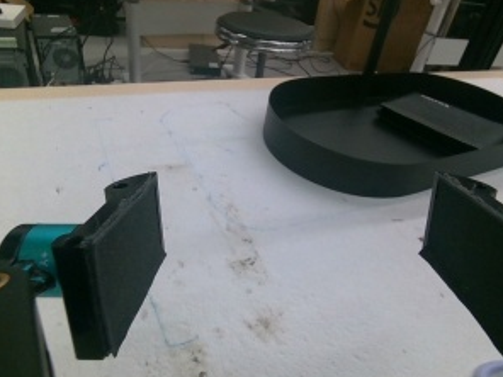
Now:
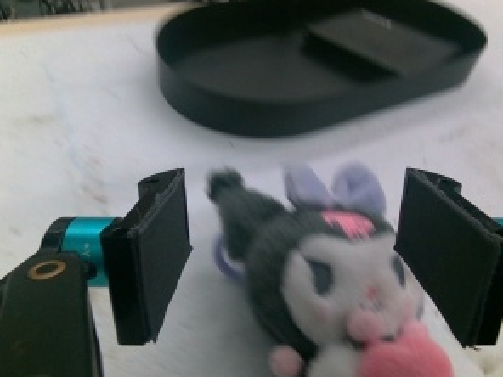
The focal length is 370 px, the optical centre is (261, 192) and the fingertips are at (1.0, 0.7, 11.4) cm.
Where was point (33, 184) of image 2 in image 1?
[182, 222]
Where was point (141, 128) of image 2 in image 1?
[261, 180]
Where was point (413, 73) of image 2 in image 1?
[478, 148]
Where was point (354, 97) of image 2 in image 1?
[432, 165]
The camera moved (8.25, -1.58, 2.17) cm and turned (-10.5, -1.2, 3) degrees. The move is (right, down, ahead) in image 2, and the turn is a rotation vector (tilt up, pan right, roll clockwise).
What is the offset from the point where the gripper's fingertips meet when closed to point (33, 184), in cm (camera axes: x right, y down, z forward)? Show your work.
Match in image 1: (182, 222)
Lens distortion: small
With the camera's turn undone = (182, 222) rotated by (10.5, 1.2, -3) degrees = (190, 158)
Disparity in x = 190 - 33 = 157 px
Pixels from centre = 190 - 261 = -71 px
Depth = (focal length * move right - pixels from centre * move ahead) / disparity = (370 * 8.25 - (-71) * 2.17) / 157 = (3052.5 - (-154.07)) / 157 = 3206.57 / 157 = 20.4 cm
Right of the camera = (x - centre x) * depth / focal length = (33 - 261) * 20.4 / 370 = -12.6 cm
Down from the camera = (y - centre y) * depth / focal length = (184 - 192) * 20.4 / 370 = -0.4 cm
Offset = (right, down, depth) - fingertips = (-12.6, -0.4, 20.4) - (1.0, 0.7, 11.4) = (-13.6, -1.1, 9.0) cm
Would the fingertips close on that exact spot? no
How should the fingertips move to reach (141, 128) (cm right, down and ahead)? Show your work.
Match in image 1: (261, 180)
Lens distortion: small
With the camera's turn undone = (261, 180) rotated by (10.5, 1.2, -3) degrees = (266, 111)
Disparity in x = 266 - 141 = 125 px
Pixels from centre = 266 - 261 = 5 px
Depth = (focal length * move right - pixels from centre * move ahead) / disparity = (370 * 8.25 - 5 * 2.17) / 125 = (3052.5 - 10.85) / 125 = 3041.65 / 125 = 24.3 cm
Right of the camera = (x - centre x) * depth / focal length = (141 - 261) * 24.3 / 370 = -7.9 cm
Down from the camera = (y - centre y) * depth / focal length = (128 - 192) * 24.3 / 370 = -4.2 cm
Offset = (right, down, depth) - fingertips = (-7.9, -4.2, 24.3) - (1.0, 0.7, 11.4) = (-8.9, -4.9, 12.9) cm
Would the fingertips close on that exact spot? no
